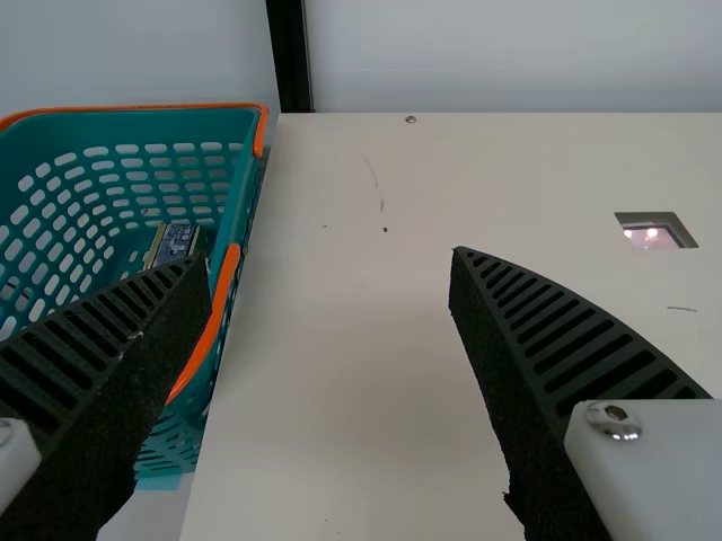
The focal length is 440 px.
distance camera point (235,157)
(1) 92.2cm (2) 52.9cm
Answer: 2
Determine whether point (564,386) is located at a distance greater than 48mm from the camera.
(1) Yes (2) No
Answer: 1
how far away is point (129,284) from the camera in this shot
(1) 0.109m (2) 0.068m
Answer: 1
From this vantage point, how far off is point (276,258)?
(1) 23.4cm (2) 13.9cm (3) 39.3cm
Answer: 3
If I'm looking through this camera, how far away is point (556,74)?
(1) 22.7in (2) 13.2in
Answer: 1
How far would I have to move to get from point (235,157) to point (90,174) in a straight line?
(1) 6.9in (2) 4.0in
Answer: 1
